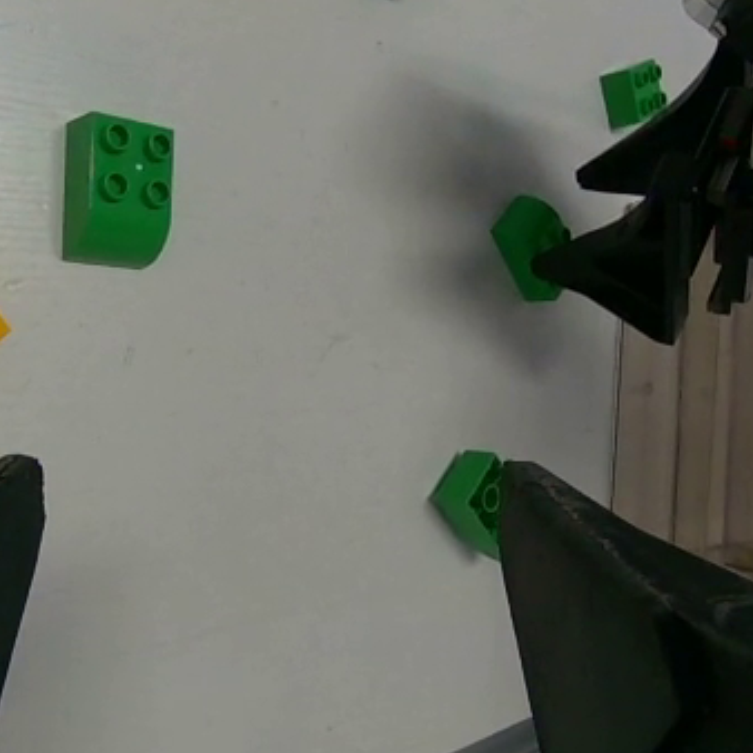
Measured horizontally, which side edge of the photo is a longer distance from the green lego at (119, 159): right or left?
Answer: right
In a top-bottom mirrored copy of this photo, which side shows the green lego at (119, 159), left or right?
Answer: left
